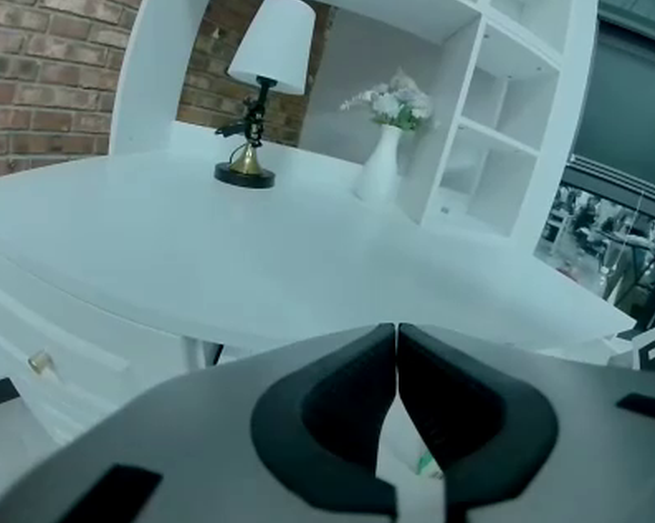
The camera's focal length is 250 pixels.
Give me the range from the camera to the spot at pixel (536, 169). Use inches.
Roughly 17.7 in.
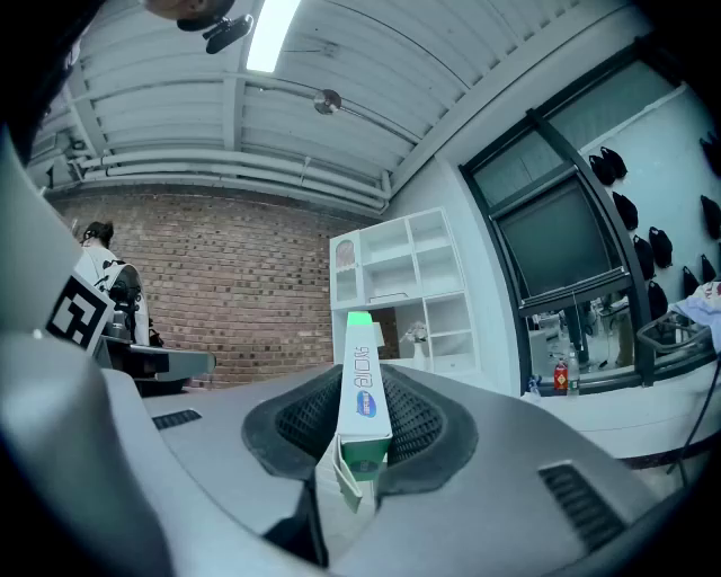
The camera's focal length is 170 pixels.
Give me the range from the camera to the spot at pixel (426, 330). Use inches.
Roughly 43.9 in.
